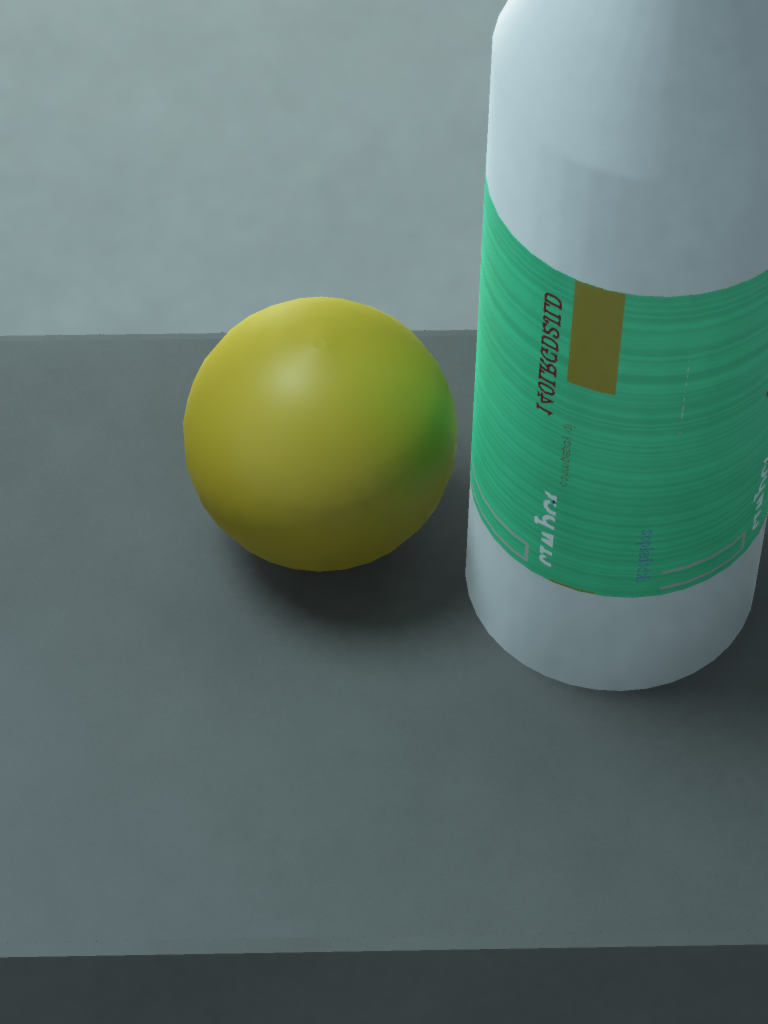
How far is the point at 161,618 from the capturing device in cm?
82.9

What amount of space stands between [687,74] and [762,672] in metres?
0.211

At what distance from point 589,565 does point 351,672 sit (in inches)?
3.04

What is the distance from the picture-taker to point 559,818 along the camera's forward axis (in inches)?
31.21

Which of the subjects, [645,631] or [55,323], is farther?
[55,323]

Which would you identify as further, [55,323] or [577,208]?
[55,323]

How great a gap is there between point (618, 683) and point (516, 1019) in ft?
0.291

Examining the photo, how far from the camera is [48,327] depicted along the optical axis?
1.681 meters

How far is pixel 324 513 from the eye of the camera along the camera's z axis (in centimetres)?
79.4

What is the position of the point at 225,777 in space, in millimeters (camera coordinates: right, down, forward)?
(-40, 66, 799)

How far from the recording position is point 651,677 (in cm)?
81.4

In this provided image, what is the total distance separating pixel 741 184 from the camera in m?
0.675

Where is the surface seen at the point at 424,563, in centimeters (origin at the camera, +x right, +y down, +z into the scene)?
(1.1, 1.4, 84.1)

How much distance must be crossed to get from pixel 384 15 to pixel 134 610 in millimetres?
768

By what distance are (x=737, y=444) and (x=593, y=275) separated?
0.073 m

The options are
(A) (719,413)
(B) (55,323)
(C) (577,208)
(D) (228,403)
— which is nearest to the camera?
(C) (577,208)

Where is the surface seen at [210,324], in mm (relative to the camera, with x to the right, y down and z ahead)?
(-92, -100, 1701)

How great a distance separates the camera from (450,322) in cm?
173.4

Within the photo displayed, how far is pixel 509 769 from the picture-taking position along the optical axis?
0.801 metres

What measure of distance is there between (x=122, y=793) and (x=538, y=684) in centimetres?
11.0

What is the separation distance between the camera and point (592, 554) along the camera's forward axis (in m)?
0.773

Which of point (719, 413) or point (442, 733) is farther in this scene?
point (442, 733)

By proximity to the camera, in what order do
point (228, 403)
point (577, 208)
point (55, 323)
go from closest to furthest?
1. point (577, 208)
2. point (228, 403)
3. point (55, 323)
